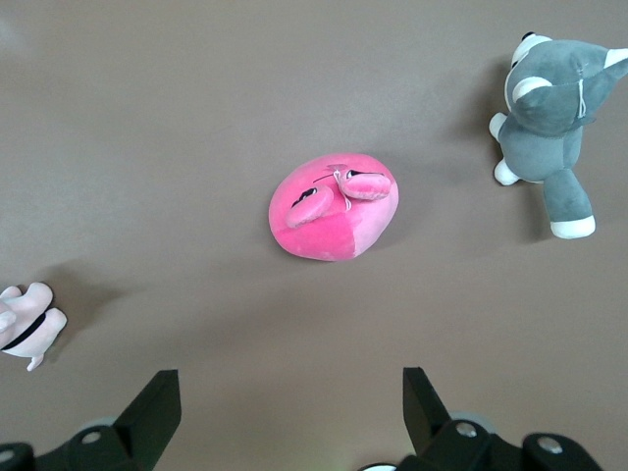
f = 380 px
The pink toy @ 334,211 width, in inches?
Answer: around 7.0 in
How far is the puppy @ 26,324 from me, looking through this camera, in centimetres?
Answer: around 58.8 cm
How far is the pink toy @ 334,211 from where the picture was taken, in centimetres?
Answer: around 46.1 cm
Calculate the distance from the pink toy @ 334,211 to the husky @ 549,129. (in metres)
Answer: around 0.295 m
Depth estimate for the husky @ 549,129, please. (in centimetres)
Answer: around 47.9 cm
